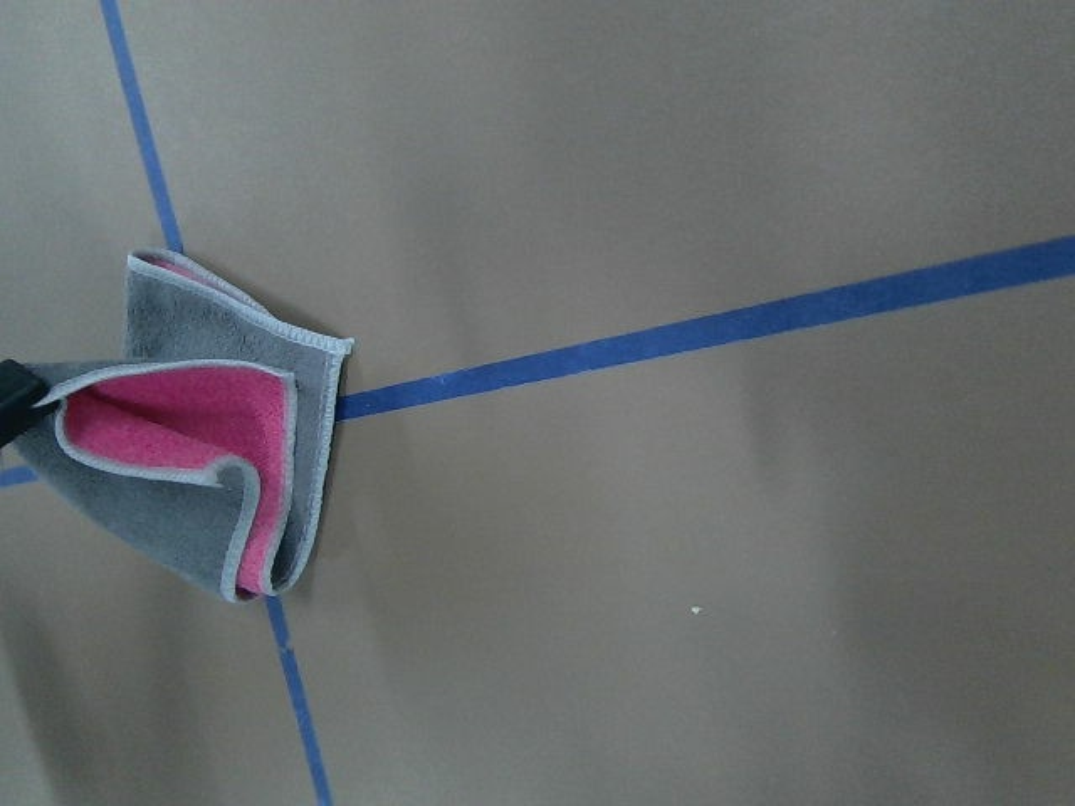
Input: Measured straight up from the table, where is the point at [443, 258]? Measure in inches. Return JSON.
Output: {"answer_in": 0.0}
